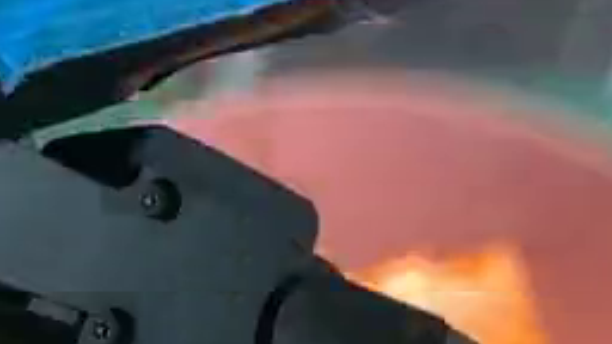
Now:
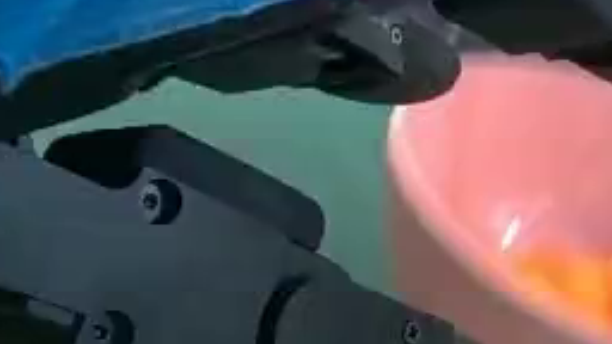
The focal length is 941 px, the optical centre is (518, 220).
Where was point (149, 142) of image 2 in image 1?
on the gripper
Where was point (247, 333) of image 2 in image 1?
on the gripper
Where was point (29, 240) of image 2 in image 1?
on the gripper
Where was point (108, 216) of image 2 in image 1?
on the gripper
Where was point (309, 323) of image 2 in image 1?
on the gripper
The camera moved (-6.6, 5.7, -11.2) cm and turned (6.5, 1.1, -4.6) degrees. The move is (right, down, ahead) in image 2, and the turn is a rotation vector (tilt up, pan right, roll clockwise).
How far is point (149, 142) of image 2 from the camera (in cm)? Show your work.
Match in image 1: it moves with the camera, so can't triangulate
Depth ≈ 8.4 cm
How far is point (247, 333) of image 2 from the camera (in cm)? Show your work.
Match in image 1: it moves with the camera, so can't triangulate
Depth ≈ 9.0 cm
